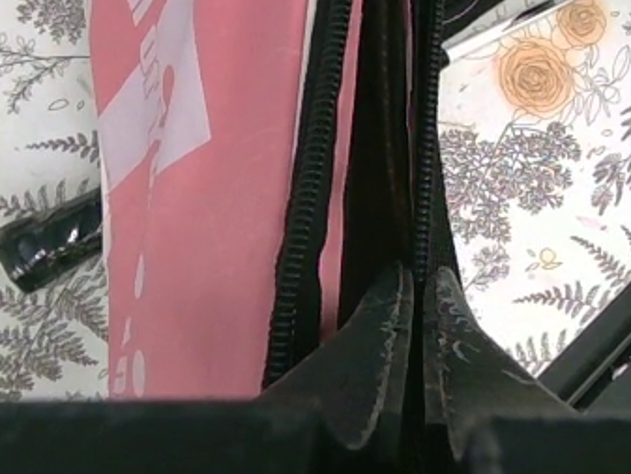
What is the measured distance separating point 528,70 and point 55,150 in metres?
0.225

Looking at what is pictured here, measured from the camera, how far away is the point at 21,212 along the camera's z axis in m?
0.334

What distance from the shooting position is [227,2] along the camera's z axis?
160 millimetres

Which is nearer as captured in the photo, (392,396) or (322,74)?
(392,396)

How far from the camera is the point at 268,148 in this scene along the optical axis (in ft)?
0.469

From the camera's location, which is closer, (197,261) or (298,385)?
(298,385)

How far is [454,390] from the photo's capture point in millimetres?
84

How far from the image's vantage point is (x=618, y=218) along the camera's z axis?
0.349 metres

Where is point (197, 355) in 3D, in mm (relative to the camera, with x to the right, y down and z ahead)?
(-24, 25, 163)

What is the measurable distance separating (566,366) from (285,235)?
0.830 ft

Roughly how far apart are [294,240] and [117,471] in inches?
3.76

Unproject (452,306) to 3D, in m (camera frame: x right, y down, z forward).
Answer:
(0.022, 0.011, 0.117)

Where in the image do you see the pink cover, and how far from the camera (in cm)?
(201, 105), 16.5 cm

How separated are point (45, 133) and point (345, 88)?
23.2 centimetres

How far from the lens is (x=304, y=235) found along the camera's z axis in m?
0.130

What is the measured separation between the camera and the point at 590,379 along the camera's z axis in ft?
1.123

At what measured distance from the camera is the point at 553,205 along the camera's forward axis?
34.8 cm

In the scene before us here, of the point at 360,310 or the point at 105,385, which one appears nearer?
the point at 360,310
